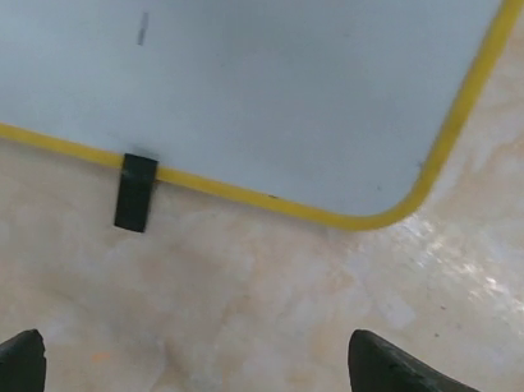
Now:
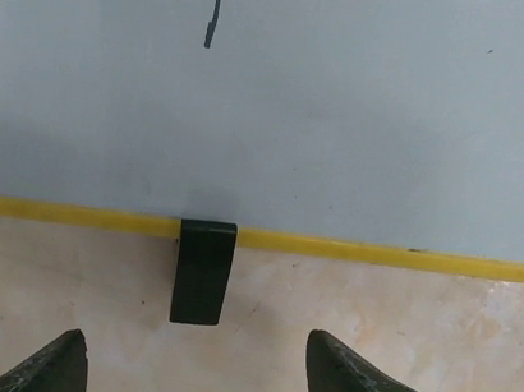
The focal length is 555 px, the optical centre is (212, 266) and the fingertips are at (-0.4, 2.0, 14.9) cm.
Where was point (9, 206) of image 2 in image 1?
[25, 136]
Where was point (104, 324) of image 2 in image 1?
[76, 239]
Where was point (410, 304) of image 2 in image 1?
[292, 254]
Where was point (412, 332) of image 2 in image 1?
[291, 275]
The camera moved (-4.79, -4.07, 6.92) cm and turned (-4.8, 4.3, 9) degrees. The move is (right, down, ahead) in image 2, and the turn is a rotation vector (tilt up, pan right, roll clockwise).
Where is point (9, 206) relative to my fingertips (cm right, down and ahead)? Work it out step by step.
Same point in image 1: (25, 136)
Lens distortion: small
Without the rotation = (25, 136) rotated by (4.8, -4.3, -9) degrees = (-50, 117)
Parallax in y = 117 − 206 = -89 px
Pixels from centre = 117 − 266 = -149 px
Depth = (focal length × move down − pixels from centre × move ahead) / parallax = (555 × (-4.07) − (-149) × 6.92) / (-89) = (-2258.85 − (-1031.08)) / (-89) = -1227.77 / (-89) = 13.8 cm
Right of the camera = (x − centre x) × depth / focal length = (9 − 212) × 13.8 / 555 = -5.0 cm
Down from the camera = (y − centre y) × depth / focal length = (206 − 266) × 13.8 / 555 = -1.5 cm
Offset = (right, down, depth) − fingertips = (-5.0, -1.5, 13.8) − (-0.4, 2.0, 14.9) = (-4.6, -3.5, -1.1) cm
Between the fingers? no
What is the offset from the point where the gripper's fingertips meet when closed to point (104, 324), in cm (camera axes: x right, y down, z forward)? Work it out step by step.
Same point in image 1: (76, 239)
Lens distortion: small
Without the rotation = (76, 239) rotated by (4.8, -4.3, -9) degrees = (24, 217)
Parallax in y = 217 − 324 = -107 px
Pixels from centre = 217 − 266 = -49 px
Depth = (focal length × move down − pixels from centre × move ahead) / parallax = (555 × (-4.07) − (-49) × 6.92) / (-107) = (-2258.85 − (-339.08)) / (-107) = -1919.77 / (-107) = 17.9 cm
Right of the camera = (x − centre x) × depth / focal length = (104 − 212) × 17.9 / 555 = -3.5 cm
Down from the camera = (y − centre y) × depth / focal length = (324 − 266) × 17.9 / 555 = 1.9 cm
Offset = (right, down, depth) − fingertips = (-3.5, 1.9, 17.9) − (-0.4, 2.0, 14.9) = (-3.1, -0.1, 3.0) cm
Between the fingers? no
